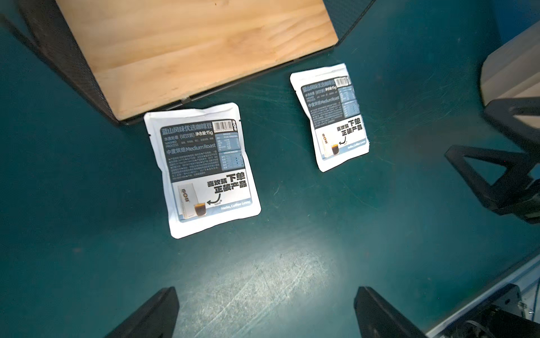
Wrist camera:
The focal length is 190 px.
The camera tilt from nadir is 18 deg.
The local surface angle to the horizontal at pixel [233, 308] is 0 deg.
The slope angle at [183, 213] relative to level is 7 deg.
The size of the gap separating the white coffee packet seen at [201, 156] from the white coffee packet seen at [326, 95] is 77 millimeters.
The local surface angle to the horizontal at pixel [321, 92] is 1 deg.
